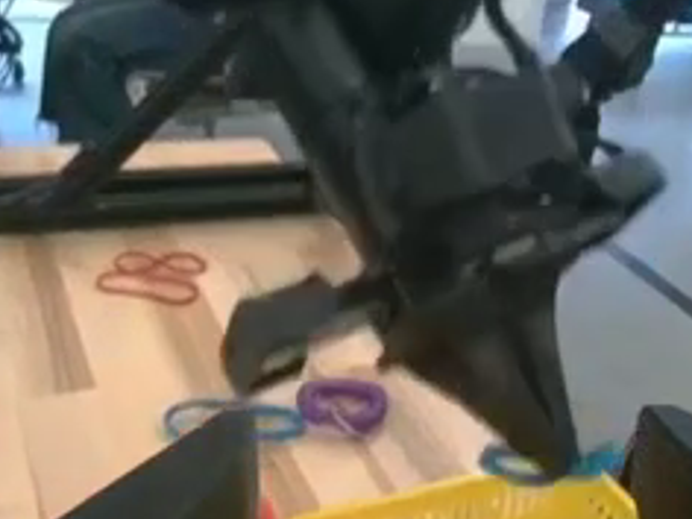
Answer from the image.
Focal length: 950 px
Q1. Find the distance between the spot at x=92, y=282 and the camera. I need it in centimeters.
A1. 67.1 centimeters

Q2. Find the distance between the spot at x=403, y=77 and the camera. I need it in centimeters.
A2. 35.9 centimeters

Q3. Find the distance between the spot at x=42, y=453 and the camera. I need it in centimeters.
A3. 50.0 centimeters

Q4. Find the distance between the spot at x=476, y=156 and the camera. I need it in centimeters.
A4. 30.0 centimeters

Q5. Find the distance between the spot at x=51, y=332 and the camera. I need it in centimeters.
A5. 60.6 centimeters

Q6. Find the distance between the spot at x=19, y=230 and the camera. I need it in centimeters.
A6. 73.1 centimeters

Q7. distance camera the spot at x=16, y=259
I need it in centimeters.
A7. 69.3 centimeters

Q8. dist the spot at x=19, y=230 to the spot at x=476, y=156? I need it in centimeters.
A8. 51.9 centimeters

